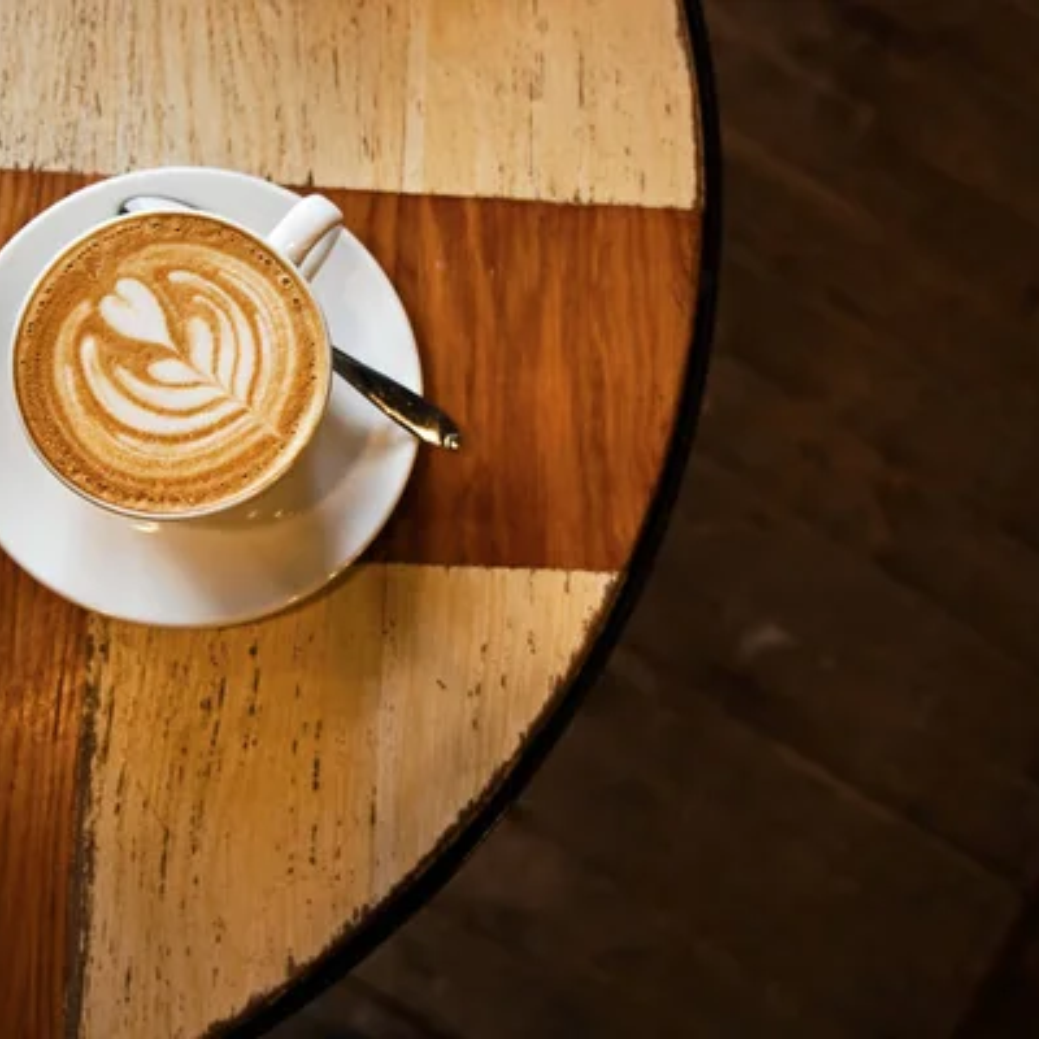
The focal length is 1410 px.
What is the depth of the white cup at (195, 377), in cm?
53.7
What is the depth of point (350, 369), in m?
0.568
